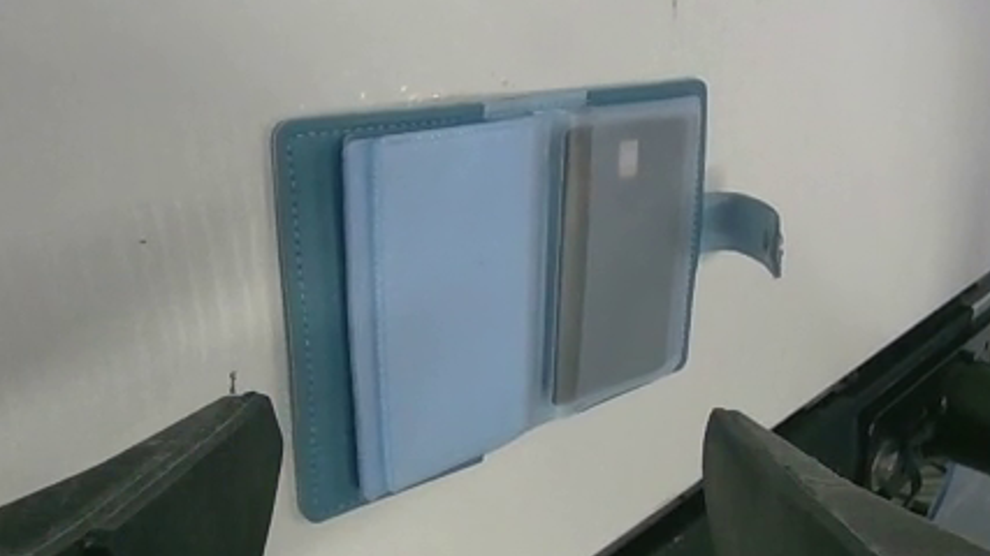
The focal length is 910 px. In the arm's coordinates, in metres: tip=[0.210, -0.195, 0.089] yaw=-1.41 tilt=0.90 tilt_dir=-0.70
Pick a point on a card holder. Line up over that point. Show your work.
Card holder: at (460, 300)
Where the gripper would land: (247, 298)
Error right in the picture ≈ 0.056 m
Error up in the picture ≈ -0.011 m
Picture right, in the arm's axes = (cos(yaw), sin(yaw)) = (cos(-1.41), sin(-1.41)) = (0.160, -0.987)
Picture up, in the arm's axes = (-sin(yaw), cos(yaw)) = (0.987, 0.160)
Move = error right × picture right + error up × picture up = 0.056 × (0.160, -0.987) + (-0.011) × (0.987, 0.160) = (-0.002, -0.057) m
New position = tip + move = (0.210, -0.195) + (-0.002, -0.057) = (0.208, -0.252) m
Distance to move = √((-0.002)² + (-0.057)²) = 0.057 m
Lined up before the move (within 0.02 m)? 0.057 ≥ 0.02, so no
